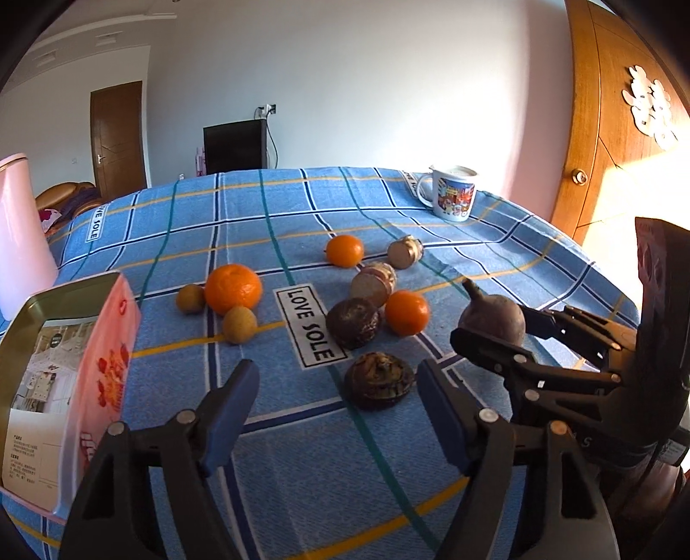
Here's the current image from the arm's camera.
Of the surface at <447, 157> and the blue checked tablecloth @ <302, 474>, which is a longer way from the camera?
the surface at <447, 157>
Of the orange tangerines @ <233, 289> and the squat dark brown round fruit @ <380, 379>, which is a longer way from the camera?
the orange tangerines
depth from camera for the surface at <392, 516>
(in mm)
approx. 92 millimeters
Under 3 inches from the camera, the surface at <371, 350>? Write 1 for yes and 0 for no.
0
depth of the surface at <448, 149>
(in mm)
approx. 991 millimeters
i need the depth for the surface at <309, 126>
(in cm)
approx. 133.3 centimeters
